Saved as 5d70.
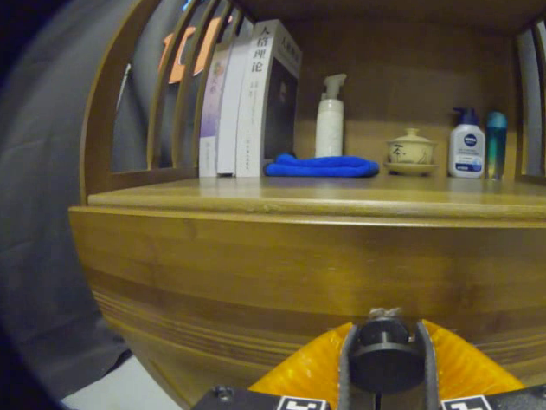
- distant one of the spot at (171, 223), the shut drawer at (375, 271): The spot at (171, 223)
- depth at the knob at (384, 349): 9.7 cm
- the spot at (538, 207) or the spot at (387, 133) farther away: The spot at (387, 133)
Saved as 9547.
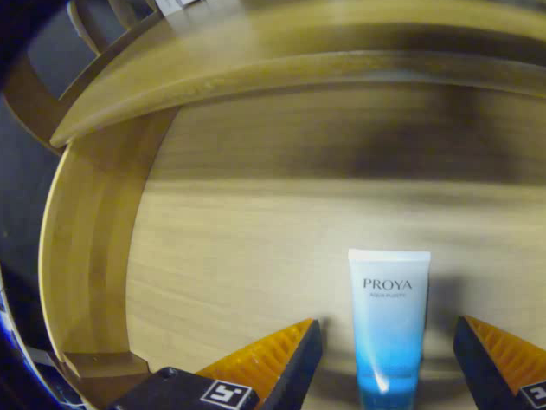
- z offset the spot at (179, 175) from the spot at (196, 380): 16.3 cm
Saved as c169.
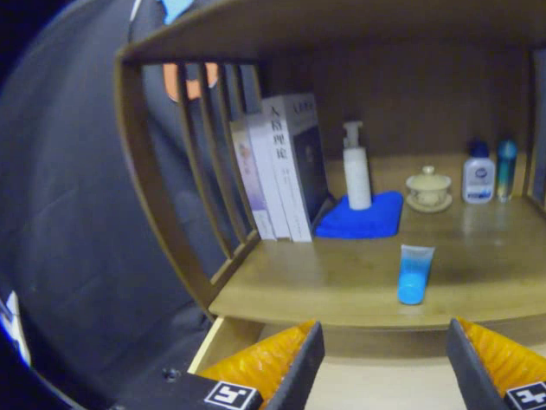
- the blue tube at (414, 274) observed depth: 27.5 cm
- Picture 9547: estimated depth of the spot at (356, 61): 7.3 cm
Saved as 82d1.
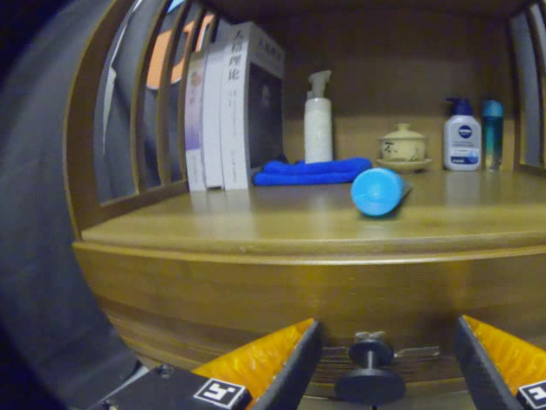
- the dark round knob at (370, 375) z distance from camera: 9.2 cm
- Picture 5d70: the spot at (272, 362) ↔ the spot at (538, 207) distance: 21.2 cm
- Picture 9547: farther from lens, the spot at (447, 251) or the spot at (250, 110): The spot at (250, 110)
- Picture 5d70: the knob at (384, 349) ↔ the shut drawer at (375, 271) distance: 5.2 cm
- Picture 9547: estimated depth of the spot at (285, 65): 8.2 cm
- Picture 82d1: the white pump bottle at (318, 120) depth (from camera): 41.5 cm
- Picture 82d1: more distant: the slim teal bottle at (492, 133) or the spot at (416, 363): The slim teal bottle at (492, 133)
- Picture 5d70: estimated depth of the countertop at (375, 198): 15.7 cm
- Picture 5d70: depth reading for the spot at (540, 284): 10.1 cm
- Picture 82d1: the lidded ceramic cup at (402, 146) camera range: 35.2 cm
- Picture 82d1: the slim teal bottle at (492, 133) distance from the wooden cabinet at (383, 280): 41.6 cm
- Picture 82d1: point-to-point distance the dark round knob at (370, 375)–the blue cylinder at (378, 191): 11.7 cm
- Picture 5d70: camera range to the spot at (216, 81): 37.0 cm
